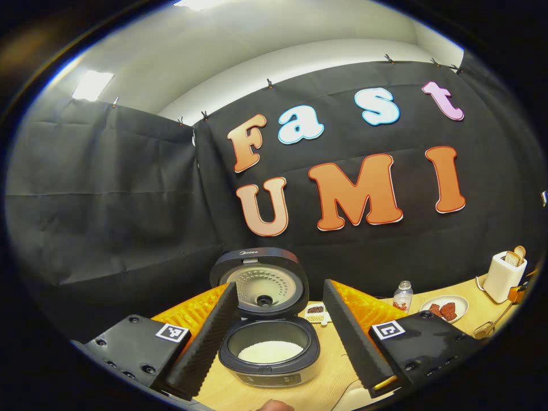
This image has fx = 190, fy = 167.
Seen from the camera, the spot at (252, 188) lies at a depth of 99 cm.
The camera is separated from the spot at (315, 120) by 79 cm.
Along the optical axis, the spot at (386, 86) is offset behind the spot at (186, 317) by 50 cm.
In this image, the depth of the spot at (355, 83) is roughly 67 cm.
